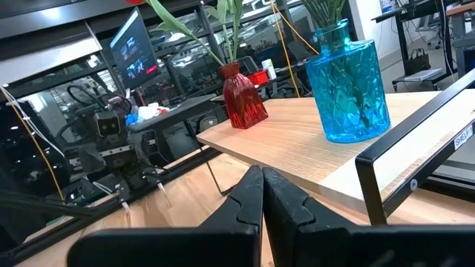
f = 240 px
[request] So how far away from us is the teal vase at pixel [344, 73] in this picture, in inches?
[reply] Approximately 8.4 in
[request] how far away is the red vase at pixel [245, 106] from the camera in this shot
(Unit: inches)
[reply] Approximately 16.0 in
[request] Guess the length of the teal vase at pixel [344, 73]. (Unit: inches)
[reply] Approximately 4.3 in
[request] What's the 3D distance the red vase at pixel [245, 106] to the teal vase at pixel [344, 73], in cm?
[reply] Approximately 21.2 cm
